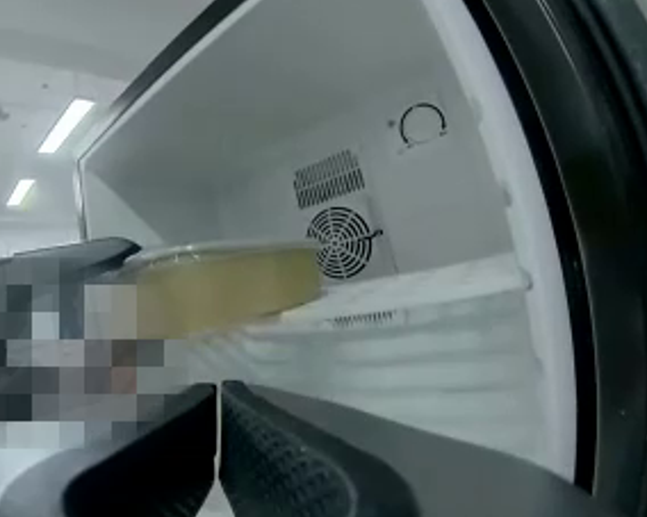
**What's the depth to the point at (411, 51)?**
10.4 inches

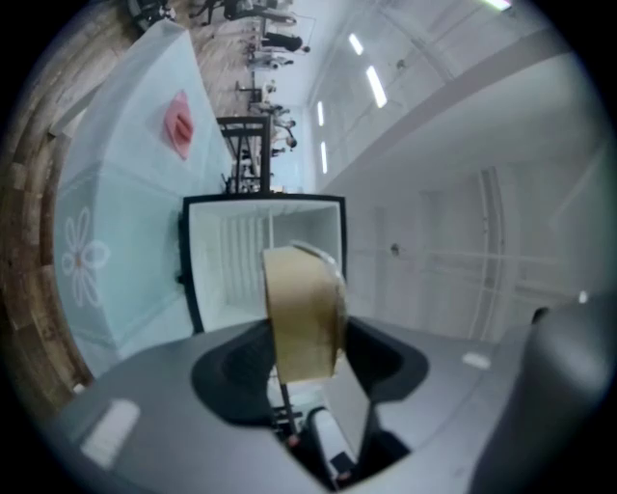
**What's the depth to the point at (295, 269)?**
3.8 inches

